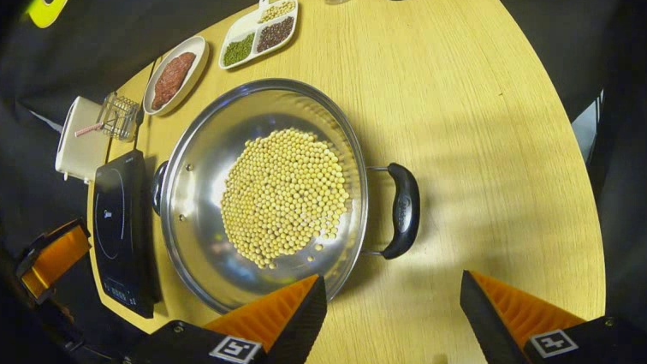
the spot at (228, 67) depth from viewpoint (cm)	42.0
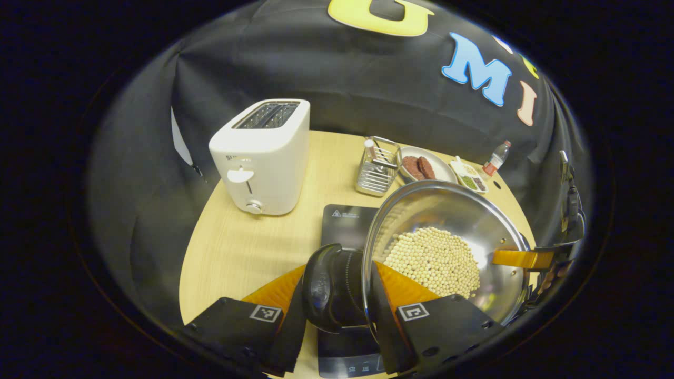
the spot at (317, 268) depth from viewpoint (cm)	10.6
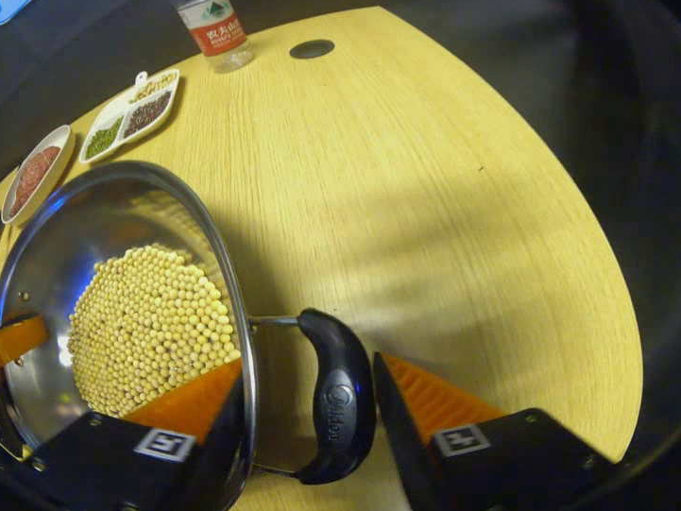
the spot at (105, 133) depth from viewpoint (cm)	28.9
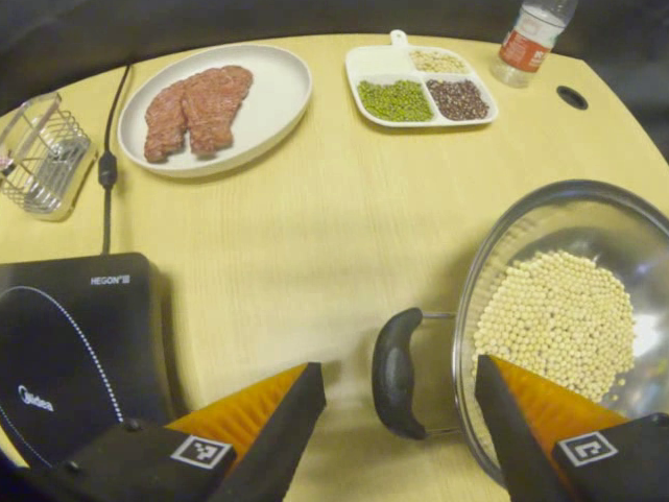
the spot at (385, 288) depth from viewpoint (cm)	24.6
